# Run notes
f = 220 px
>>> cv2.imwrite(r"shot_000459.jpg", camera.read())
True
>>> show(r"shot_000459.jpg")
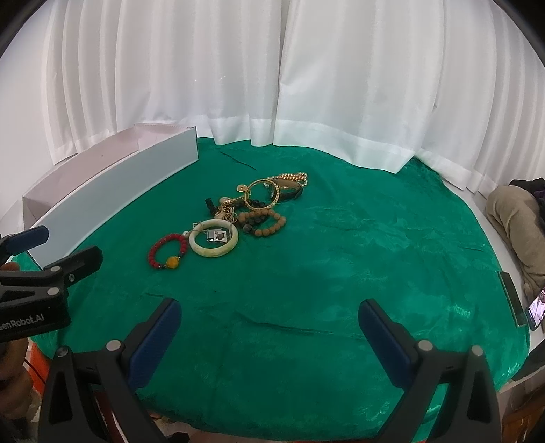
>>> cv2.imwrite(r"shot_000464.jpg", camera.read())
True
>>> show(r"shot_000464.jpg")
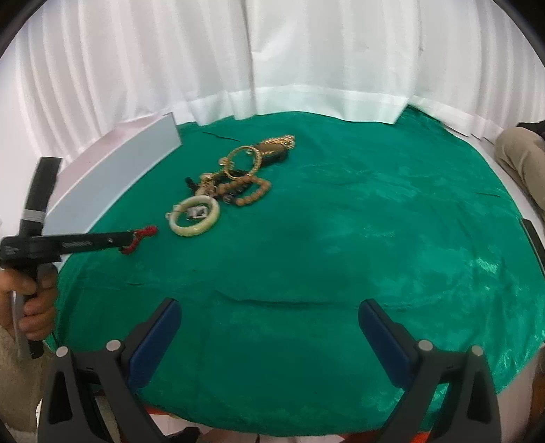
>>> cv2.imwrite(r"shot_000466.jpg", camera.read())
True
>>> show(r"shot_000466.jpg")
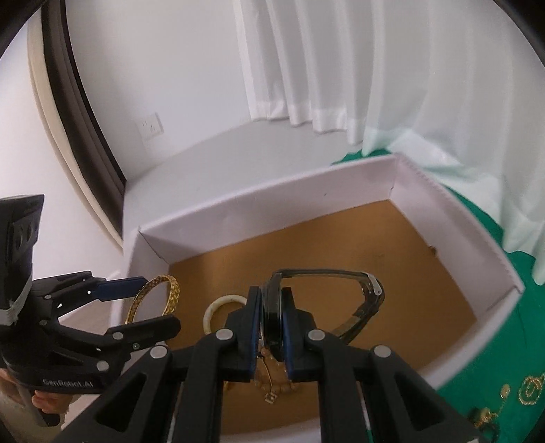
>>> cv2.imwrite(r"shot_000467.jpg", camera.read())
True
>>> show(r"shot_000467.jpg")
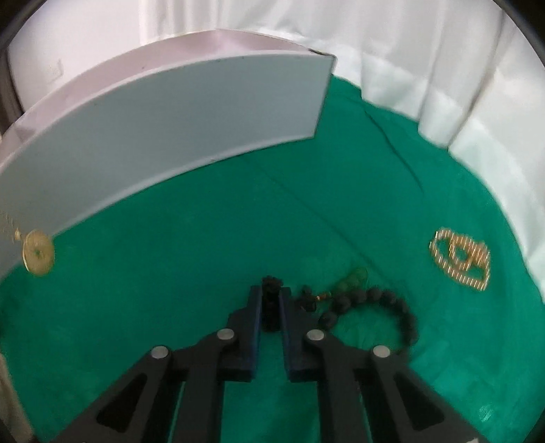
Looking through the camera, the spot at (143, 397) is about 3.8 centimetres away.
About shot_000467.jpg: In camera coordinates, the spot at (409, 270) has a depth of 14.3 centimetres.
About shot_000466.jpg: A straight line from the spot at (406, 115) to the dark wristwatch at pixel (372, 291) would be 49.7 centimetres long.
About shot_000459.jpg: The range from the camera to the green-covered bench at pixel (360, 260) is 31.2 centimetres.
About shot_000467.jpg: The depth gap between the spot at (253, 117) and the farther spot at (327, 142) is 5.1 centimetres.
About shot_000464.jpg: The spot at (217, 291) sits 21.1 centimetres from the camera.
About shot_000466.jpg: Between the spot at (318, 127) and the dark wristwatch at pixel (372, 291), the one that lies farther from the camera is the spot at (318, 127).
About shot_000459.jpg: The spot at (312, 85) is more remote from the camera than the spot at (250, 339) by 32.5 centimetres.
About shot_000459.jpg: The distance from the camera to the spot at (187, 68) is 53.8 centimetres.
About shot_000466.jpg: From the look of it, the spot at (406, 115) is 40.2 centimetres from the camera.
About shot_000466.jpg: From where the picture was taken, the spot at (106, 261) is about 81.3 centimetres away.
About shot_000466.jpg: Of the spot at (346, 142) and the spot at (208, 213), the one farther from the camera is the spot at (346, 142).
